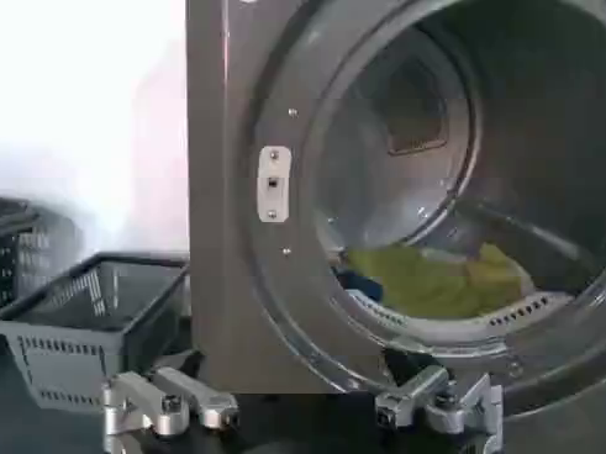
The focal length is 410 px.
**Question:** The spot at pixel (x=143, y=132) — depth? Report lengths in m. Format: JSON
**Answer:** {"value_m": 0.535}

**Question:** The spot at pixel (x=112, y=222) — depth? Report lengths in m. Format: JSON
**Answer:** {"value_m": 0.574}

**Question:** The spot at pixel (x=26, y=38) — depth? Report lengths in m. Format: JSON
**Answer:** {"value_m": 0.494}

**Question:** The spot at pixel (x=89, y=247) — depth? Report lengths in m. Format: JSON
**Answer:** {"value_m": 0.586}

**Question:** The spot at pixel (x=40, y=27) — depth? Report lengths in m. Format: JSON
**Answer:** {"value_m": 0.490}

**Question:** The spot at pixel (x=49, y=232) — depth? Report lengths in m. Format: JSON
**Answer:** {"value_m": 0.578}

